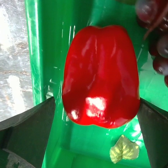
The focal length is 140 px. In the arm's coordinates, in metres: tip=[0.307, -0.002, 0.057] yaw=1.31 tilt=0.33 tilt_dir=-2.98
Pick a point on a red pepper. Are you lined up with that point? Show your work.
Red pepper: pixel (99, 77)
Where the gripper would land: (95, 100)
Error right in the image ≈ 0.007 m
Error up in the image ≈ 0.037 m
Image right, in the arm's axes = (cos(yaw), sin(yaw)) = (cos(1.31), sin(1.31)) = (0.258, 0.966)
Image up, in the arm's axes = (-sin(yaw), cos(yaw)) = (-0.966, 0.258)
Move = error right × image right + error up × image up = 0.007 × (0.258, 0.966) + 0.037 × (-0.966, 0.258) = (-0.034, 0.016) m
New position = tip + move = (0.307, -0.002) + (-0.034, 0.016) = (0.273, 0.014) m
Distance to move = √((-0.034)² + 0.016²) = 0.038 m
Lined up (within 0.02 m)? 0.038 ≥ 0.02, so no
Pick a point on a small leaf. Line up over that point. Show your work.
Small leaf: pixel (125, 150)
Where the gripper would land: (95, 100)
Error right in the image ≈ 0.048 m
Error up in the image ≈ -0.146 m
Image right, in the arm's axes = (cos(yaw), sin(yaw)) = (cos(1.31), sin(1.31)) = (0.258, 0.966)
Image up, in the arm's axes = (-sin(yaw), cos(yaw)) = (-0.966, 0.258)
Move = error right × image right + error up × image up = 0.048 × (0.258, 0.966) + (-0.146) × (-0.966, 0.258) = (0.153, 0.009) m
New position = tip + move = (0.307, -0.002) + (0.153, 0.009) = (0.460, 0.007) m
Distance to move = √(0.153² + 0.009²) = 0.153 m
Lined up before moving (within 0.02 m)? 0.153 ≥ 0.02, so no
